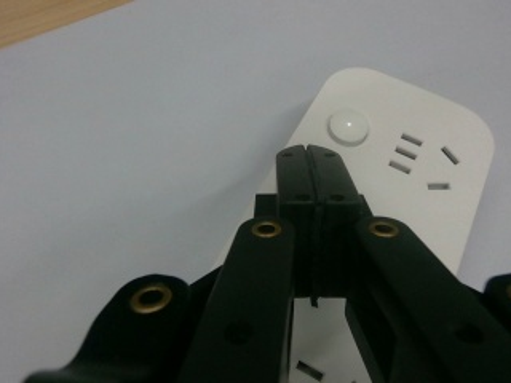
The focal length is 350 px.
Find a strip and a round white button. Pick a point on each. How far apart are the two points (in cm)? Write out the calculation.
Strip: at (422, 208), depth ≈ 11.6 cm
Round white button: at (348, 125), depth ≈ 12.7 cm
Difference in the image plane ≈ 3.7 cm
Depth difference = 12.7 - 11.6 = 1.1 cm
Straight-line distance = √(difference in the image plane² + depth difference²) = √(3.7² + 1.1²) = 3.9 cm
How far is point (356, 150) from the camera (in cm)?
12.5
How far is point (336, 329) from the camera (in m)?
0.100
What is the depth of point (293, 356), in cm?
9.8
